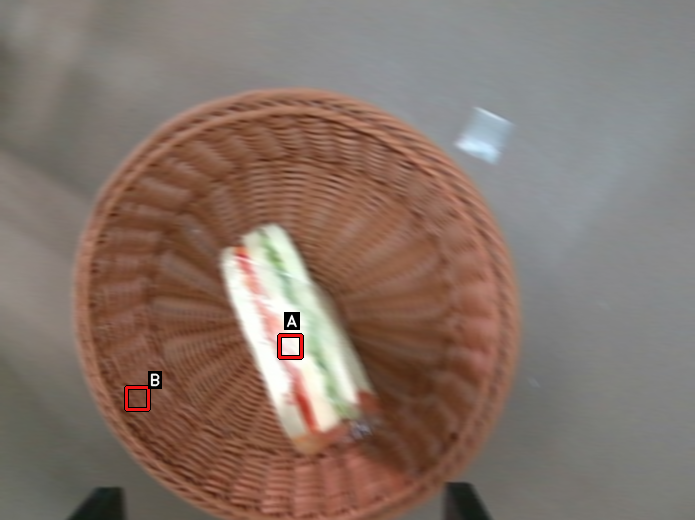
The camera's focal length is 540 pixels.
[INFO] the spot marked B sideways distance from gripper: Left by 5in
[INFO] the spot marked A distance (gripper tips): 6in
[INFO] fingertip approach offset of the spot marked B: 9in
